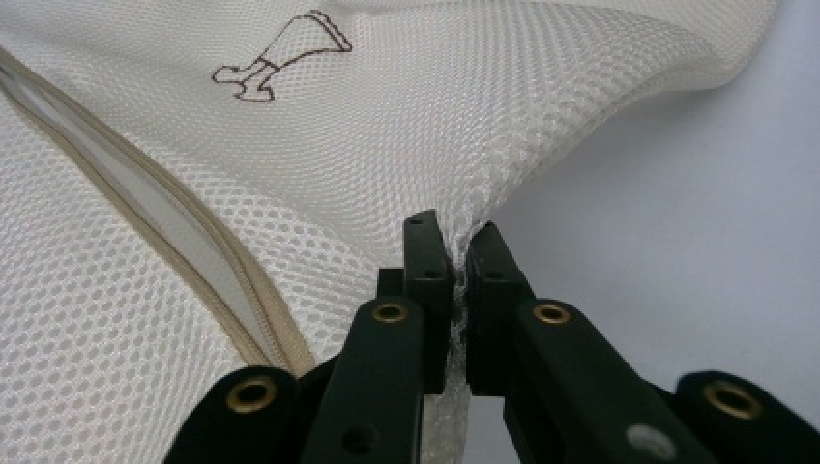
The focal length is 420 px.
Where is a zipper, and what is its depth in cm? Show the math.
Pixel: (175, 221)
Edges: (134, 227), (182, 185)
Apparent size = √((182 − 134)² + (227 − 185)²) = 64 px
Physical size ≈ 2.5 cm
Depth = focal length × physical size / apparent size = 420 × 2.5 / 64 = 16.4 cm
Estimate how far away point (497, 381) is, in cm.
7.8
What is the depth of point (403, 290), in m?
0.087
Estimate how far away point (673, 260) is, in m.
0.176
